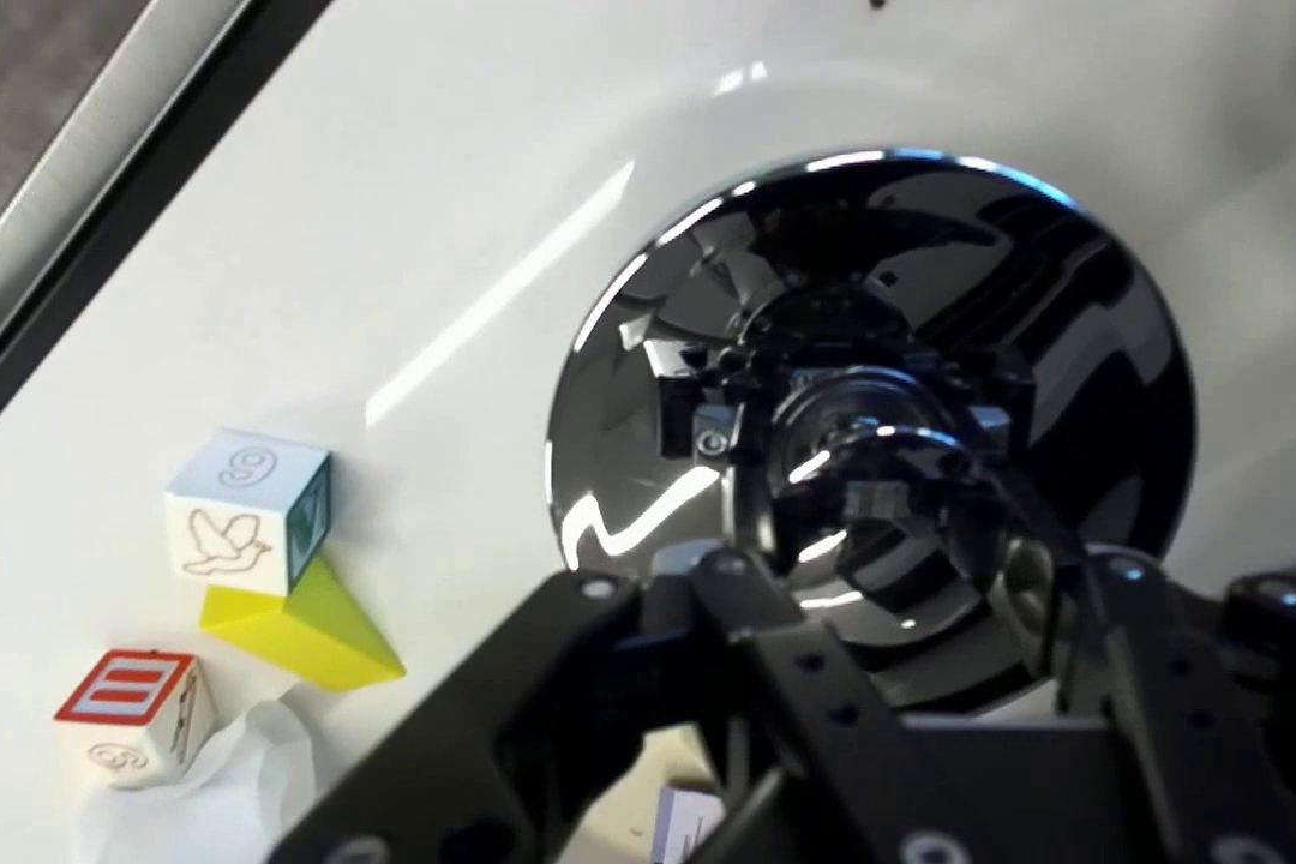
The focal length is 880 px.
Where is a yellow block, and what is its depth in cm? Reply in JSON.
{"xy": [301, 630], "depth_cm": 25.6}
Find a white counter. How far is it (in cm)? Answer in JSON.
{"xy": [442, 203], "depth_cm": 20.8}
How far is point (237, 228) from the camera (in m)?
0.212
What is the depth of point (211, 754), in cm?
27.6
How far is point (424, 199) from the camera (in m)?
0.208
